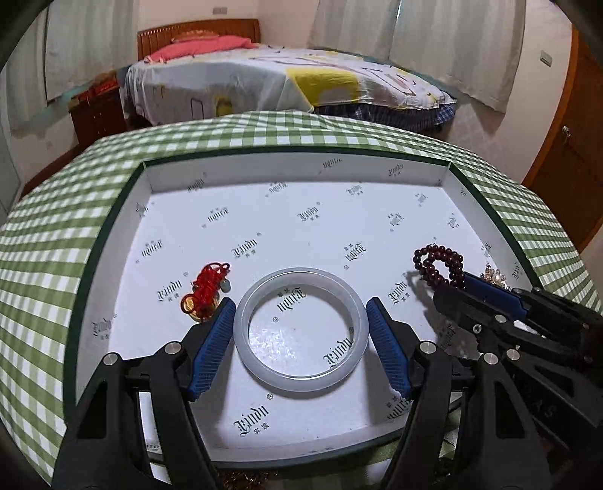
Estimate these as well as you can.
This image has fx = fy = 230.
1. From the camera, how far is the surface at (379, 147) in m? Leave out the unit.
0.269
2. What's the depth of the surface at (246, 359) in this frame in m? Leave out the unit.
0.103
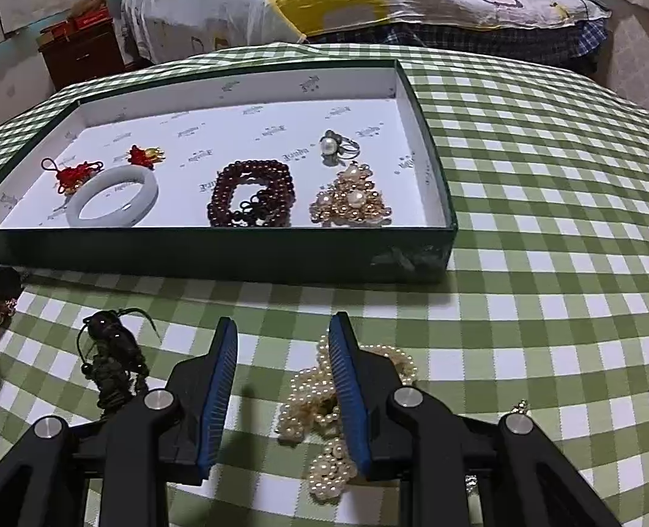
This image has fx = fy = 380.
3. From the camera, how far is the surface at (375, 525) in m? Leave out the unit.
0.104
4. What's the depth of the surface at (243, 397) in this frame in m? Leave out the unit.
0.138
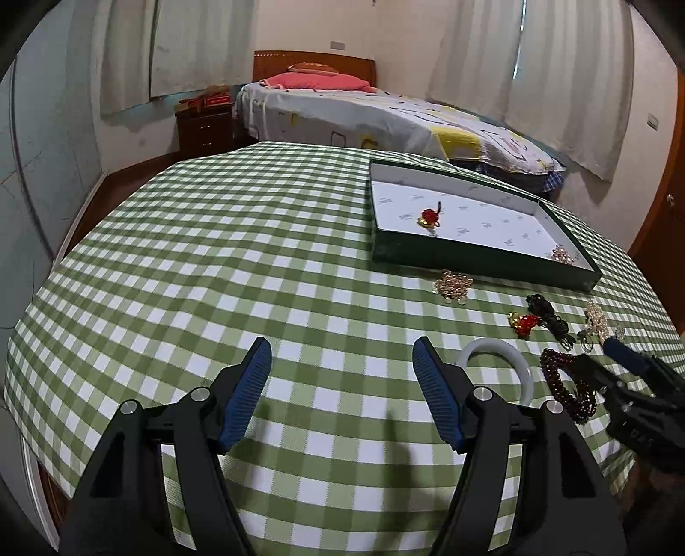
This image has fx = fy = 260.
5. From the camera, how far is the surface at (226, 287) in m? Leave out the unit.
0.201
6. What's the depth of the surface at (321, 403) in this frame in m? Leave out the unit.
0.142
